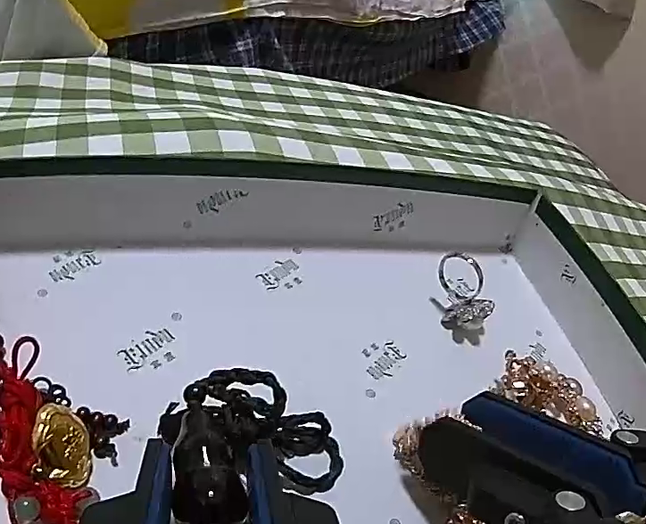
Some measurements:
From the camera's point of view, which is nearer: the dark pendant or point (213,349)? dark pendant
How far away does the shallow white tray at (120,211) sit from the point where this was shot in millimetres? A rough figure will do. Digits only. 176
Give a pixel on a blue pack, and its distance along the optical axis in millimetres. Can't see any blue pack.
